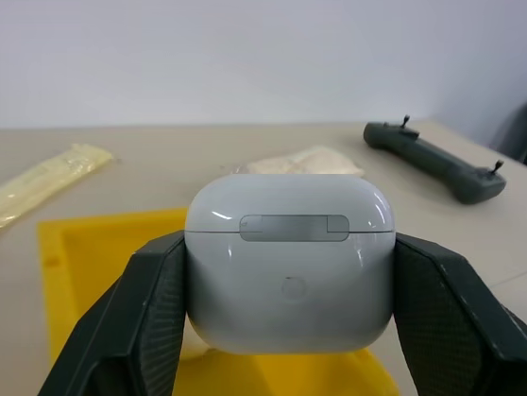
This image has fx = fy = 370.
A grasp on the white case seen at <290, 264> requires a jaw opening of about 4.9 cm.
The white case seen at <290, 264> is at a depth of 8.6 cm.
